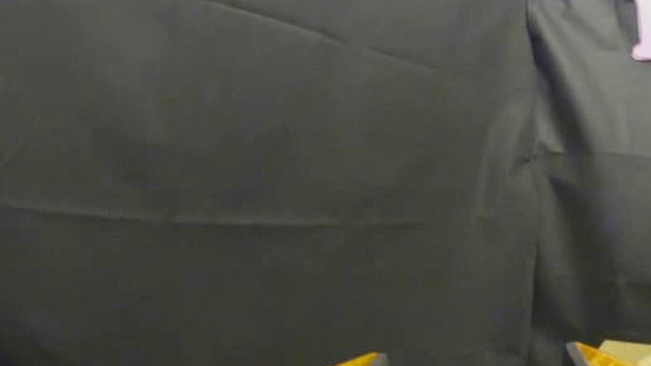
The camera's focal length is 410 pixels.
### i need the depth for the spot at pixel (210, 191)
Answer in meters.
Looks like 0.753 m.

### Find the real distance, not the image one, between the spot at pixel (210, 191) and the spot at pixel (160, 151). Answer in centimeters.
I'd say 12.8 cm.

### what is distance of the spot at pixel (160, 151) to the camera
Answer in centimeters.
Close to 69.5 cm.

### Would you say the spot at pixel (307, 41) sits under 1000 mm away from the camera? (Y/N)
Y

